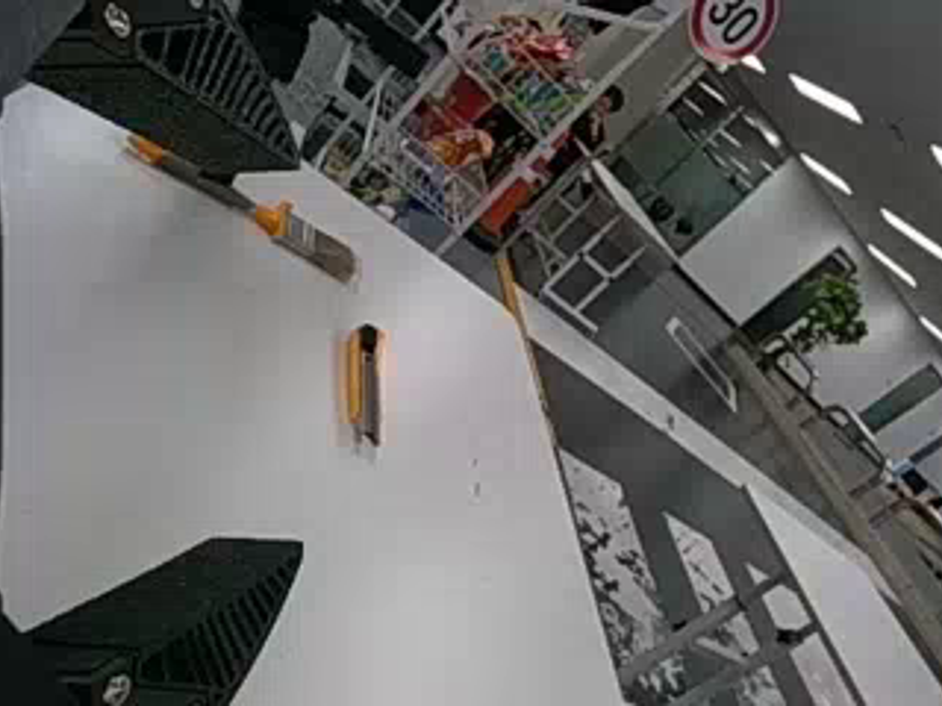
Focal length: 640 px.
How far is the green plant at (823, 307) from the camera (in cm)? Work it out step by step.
Actual size ≈ 72.6 cm
Edges: (818, 279), (830, 342)
Size in the image = sqrt((830 - 818)^2 + (342 - 279)^2) = 64 px
Distance = focal length * actual size / size in the image = 640 * 72.6 / 64 = 726.0 cm
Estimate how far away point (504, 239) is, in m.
3.719
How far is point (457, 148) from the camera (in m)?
1.544
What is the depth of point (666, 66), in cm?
579.1
